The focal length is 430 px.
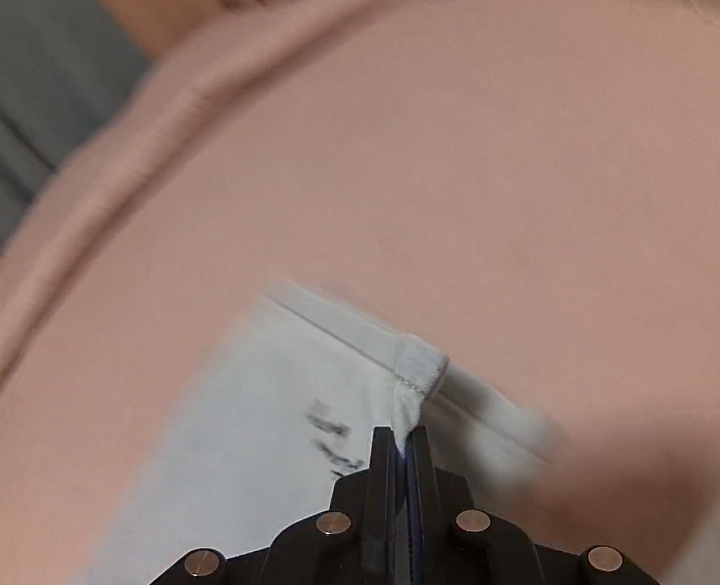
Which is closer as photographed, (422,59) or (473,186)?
(473,186)

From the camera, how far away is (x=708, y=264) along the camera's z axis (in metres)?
0.14

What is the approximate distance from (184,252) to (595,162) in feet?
1.11

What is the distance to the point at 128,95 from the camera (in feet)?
3.69

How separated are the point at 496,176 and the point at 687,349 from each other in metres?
0.14

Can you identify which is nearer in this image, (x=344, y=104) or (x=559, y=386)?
(x=559, y=386)

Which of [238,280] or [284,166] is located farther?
[284,166]

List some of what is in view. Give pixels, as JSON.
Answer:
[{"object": "pink rolled blanket", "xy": [76, 180]}, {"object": "pant leg", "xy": [290, 409]}]

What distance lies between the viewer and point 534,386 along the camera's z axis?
0.15 m

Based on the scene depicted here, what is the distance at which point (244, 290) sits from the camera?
0.916 feet

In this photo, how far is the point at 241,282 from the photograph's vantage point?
287 mm

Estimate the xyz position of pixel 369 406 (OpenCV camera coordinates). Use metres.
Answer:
(0.003, 0.041, 0.150)

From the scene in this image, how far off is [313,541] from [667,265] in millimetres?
168

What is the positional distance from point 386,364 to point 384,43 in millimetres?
465

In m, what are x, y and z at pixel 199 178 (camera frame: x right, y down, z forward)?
(-0.196, -0.141, 0.483)

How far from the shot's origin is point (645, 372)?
5.03 inches

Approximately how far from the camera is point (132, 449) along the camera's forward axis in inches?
9.70

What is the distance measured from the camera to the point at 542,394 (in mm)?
144
